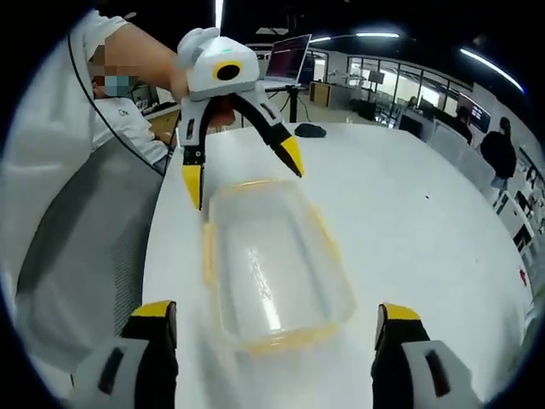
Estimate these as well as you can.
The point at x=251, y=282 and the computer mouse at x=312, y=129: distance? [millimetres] 482 millimetres
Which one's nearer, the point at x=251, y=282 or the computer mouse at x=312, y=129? the point at x=251, y=282
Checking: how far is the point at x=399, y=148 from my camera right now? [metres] 0.521 metres
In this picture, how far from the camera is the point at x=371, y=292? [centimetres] 18.9 centimetres
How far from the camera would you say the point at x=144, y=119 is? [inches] 26.4 inches
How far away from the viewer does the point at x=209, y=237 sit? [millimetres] 241 millimetres
